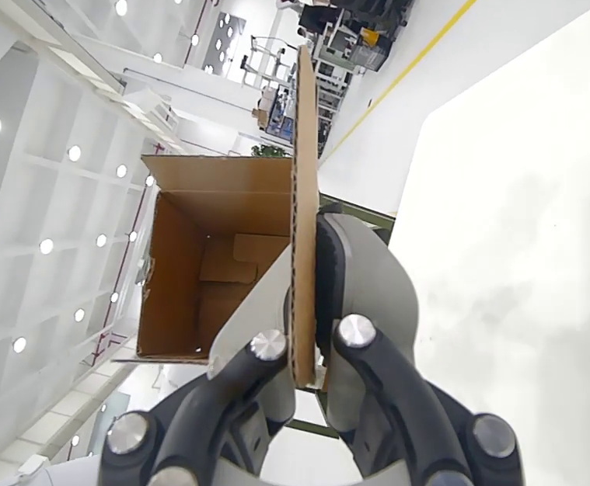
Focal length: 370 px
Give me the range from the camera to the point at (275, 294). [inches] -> Maybe 4.0 inches.
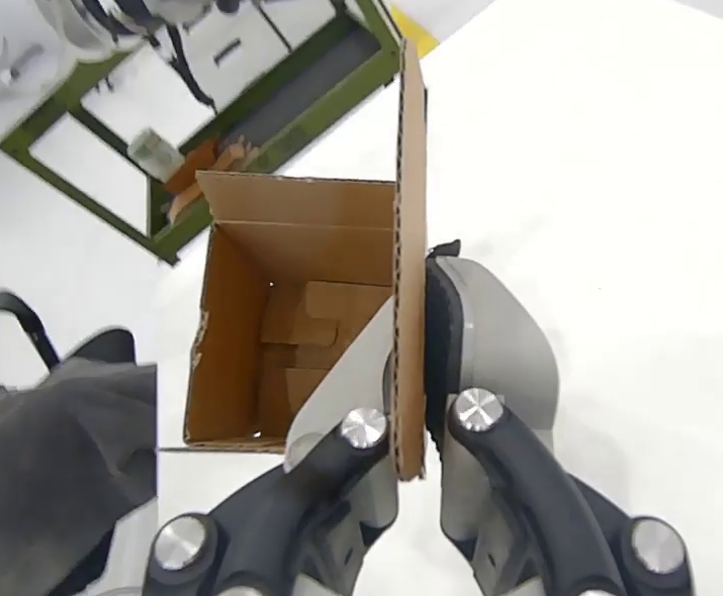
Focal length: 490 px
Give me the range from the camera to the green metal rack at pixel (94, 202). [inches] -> Maybe 38.3 inches.
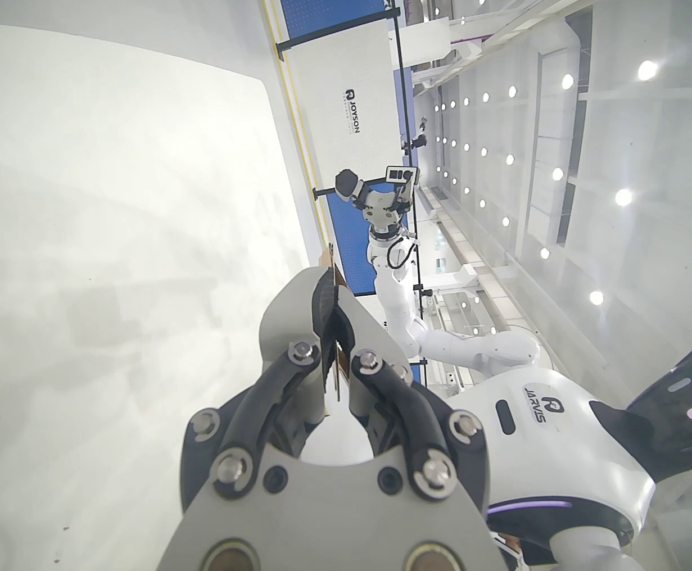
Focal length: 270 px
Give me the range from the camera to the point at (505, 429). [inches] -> Maybe 18.1 inches.
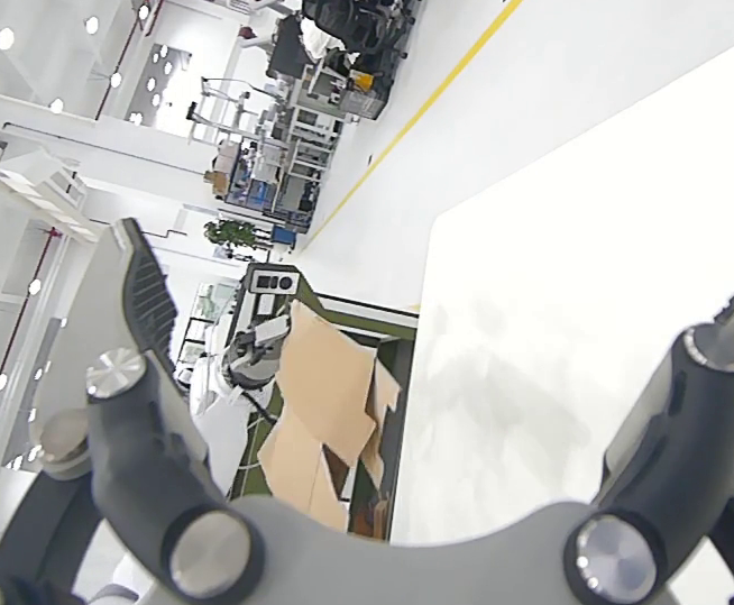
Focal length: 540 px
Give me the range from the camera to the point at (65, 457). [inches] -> Maybe 3.4 inches.
